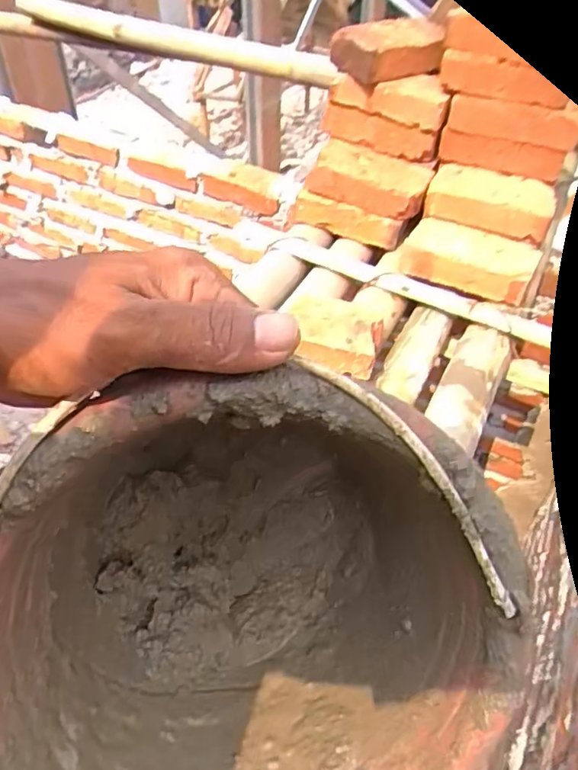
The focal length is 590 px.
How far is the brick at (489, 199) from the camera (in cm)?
78.4
